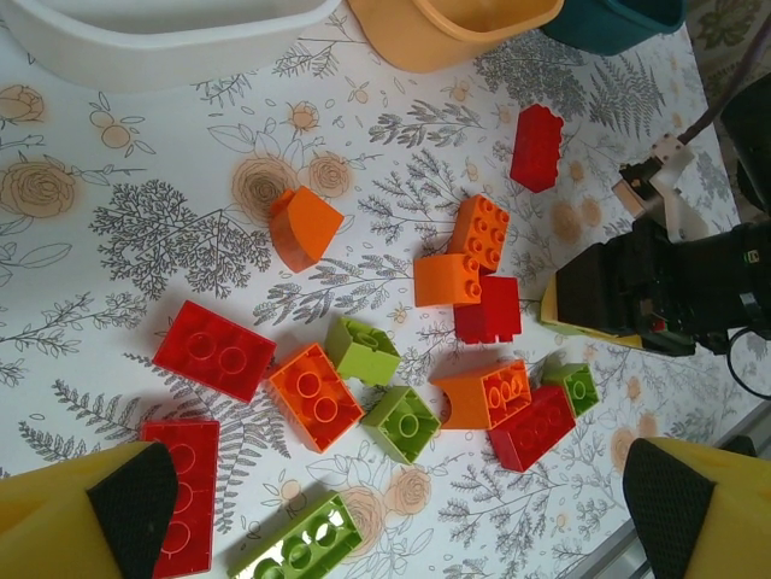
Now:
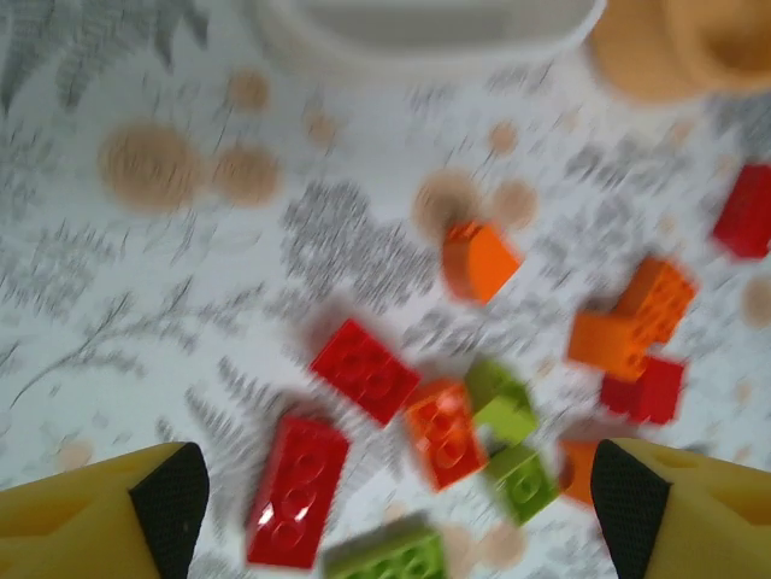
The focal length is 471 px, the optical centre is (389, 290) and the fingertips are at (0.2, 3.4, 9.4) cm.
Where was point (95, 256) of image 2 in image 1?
out of view
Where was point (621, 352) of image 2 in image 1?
[459, 284]
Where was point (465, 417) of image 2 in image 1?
[330, 373]
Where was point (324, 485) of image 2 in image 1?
[204, 479]
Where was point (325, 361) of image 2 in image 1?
[170, 352]
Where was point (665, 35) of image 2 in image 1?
[420, 11]
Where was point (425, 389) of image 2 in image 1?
[287, 357]
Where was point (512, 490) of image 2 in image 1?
[396, 431]
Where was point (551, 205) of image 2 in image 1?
[364, 169]
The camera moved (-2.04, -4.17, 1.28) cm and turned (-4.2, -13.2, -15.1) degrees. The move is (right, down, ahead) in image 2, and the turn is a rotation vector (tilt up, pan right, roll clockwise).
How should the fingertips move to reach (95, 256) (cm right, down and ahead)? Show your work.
In image 1: out of view, so can't triangulate
Estimated depth: about 20.1 cm
Right of the camera: about -12.7 cm
Down from the camera: about -1.5 cm
Offset = (right, down, depth) - fingertips = (-12.7, -1.5, 20.1) - (0.2, 3.4, 9.4) = (-12.9, -4.9, 10.7) cm
If I closed now, would that point be between the fingertips? no
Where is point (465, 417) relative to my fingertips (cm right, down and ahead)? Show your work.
In image 1: (330, 373)
Lens distortion: small
Corrected for the turn = (330, 373) rotated by (4.2, 13.2, 15.1) degrees = (423, 334)
Disparity in y = 334 - 417 = -83 px
Pixels from centre = 334 - 290 = 44 px
Depth = (focal length * move down - pixels from centre * move ahead) / disparity = (471 * (-4.17) - 44 * 1.28) / (-83) = (-1964.07 - 56.32) / (-83) = -2020.39 / (-83) = 24.3 cm
Right of the camera = (x - centre x) * depth / focal length = (465 - 389) * 24.3 / 471 = 3.9 cm
Down from the camera = (y - centre y) * depth / focal length = (417 - 290) * 24.3 / 471 = 6.6 cm
Offset = (right, down, depth) - fingertips = (3.9, 6.6, 24.3) - (0.2, 3.4, 9.4) = (3.7, 3.2, 14.9) cm
If I closed now, would that point be between the fingertips? no
